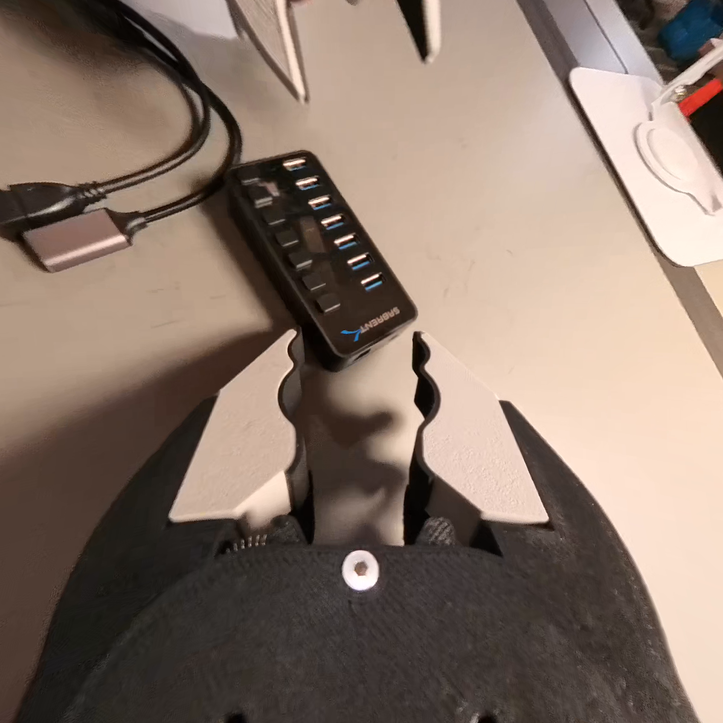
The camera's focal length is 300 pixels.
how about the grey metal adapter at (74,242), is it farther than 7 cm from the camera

Yes.

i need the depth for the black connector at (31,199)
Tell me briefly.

It's about 12.5 cm away.

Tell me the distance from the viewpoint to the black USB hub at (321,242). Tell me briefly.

About 14.6 cm from the camera.

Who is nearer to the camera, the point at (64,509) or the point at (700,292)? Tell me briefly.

Closer: the point at (64,509)

